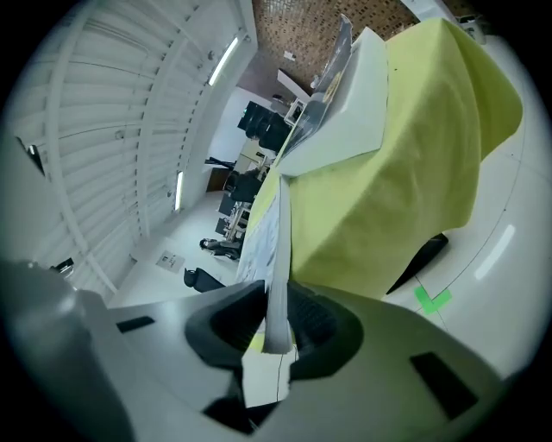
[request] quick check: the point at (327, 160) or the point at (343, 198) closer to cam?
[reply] The point at (343, 198) is nearer the lens.
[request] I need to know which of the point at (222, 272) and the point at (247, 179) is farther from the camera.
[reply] The point at (222, 272), I'd say.
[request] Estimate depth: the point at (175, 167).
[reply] I'd say 3.04 m.
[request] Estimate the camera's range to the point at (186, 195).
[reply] The camera is 4.06 m from the point at (186, 195).
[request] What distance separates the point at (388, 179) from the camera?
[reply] Roughly 0.07 m.
